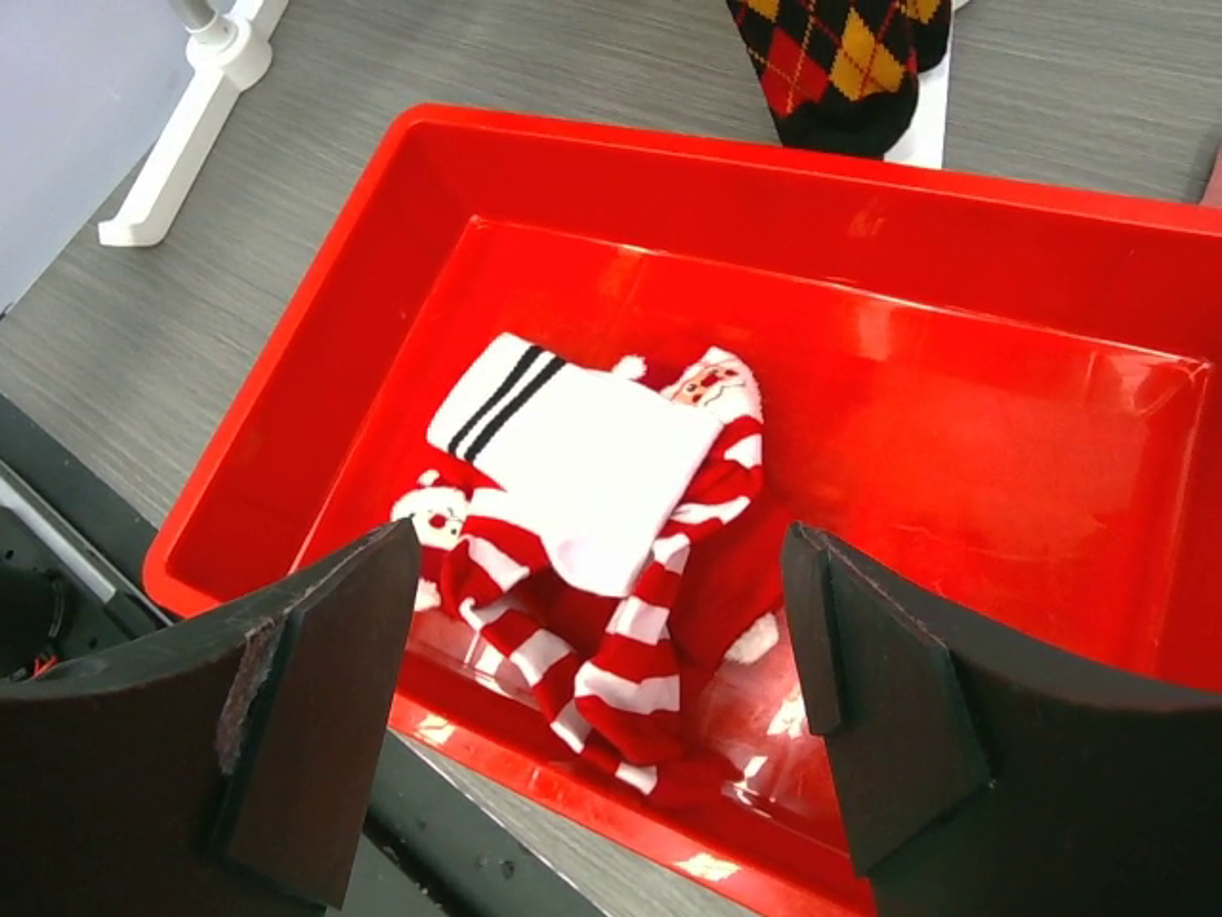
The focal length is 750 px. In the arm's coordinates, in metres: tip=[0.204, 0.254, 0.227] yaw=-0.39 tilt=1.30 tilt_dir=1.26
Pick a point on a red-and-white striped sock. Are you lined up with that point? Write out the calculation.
Red-and-white striped sock: at (631, 669)
Where the gripper would land if lowered straight down: (733, 681)
Gap right in the image ≈ -0.029 m
Gap up in the image ≈ -0.003 m
Image right, in the arm's axes = (cos(yaw), sin(yaw)) = (cos(-0.39), sin(-0.39)) = (0.925, -0.380)
Image up, in the arm's axes = (-sin(yaw), cos(yaw)) = (0.380, 0.925)
Move = gap right × image right + gap up × image up = -0.029 × (0.925, -0.380) + (-0.003) × (0.380, 0.925) = (-0.028, 0.008) m
Target = tip + move = (0.204, 0.254) + (-0.028, 0.008) = (0.176, 0.262) m
Distance to move = √((-0.028)² + 0.008²) = 0.029 m
Lined up (within 0.02 m)? 0.029 ≥ 0.02, so no
